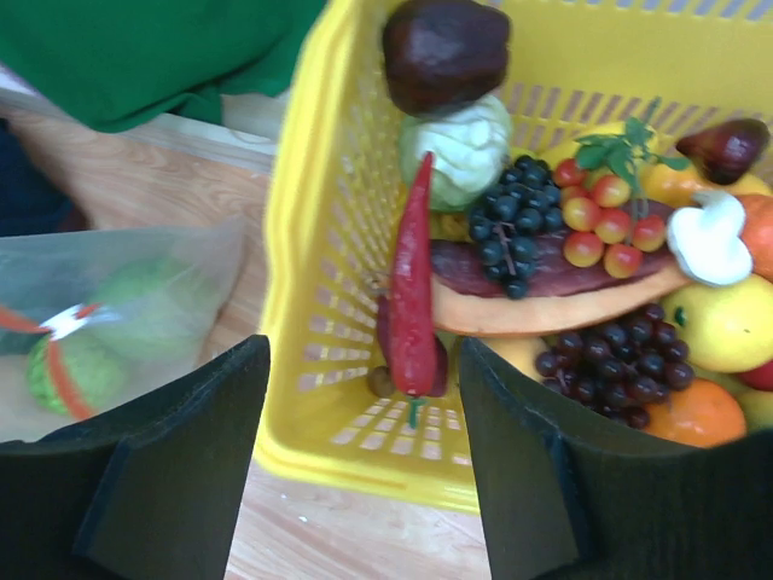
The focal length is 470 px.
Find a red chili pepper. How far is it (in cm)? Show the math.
Position in the image: (412, 331)
Opposite edges: (410, 193), (413, 397)
Size in the image = √((413 − 410)² + (397 − 193)²) = 204 px
Actual size ≈ 13.6 cm
Distance from the camera = focal length × actual size / size in the image = 470 × 13.6 / 204 = 31.3 cm
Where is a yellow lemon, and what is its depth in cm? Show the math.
Position in the image: (722, 323)
Opposite edges: (716, 287), (730, 372)
Size in the image = √((730 − 716)² + (372 − 287)²) = 86 px
Actual size ≈ 6.6 cm
Distance from the camera = focal length × actual size / size in the image = 470 × 6.6 / 86 = 36.1 cm
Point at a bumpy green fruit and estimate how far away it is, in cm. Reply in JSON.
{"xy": [98, 371], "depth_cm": 39.4}
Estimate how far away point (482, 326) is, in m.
0.339
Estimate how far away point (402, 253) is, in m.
0.324
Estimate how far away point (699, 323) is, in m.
0.341
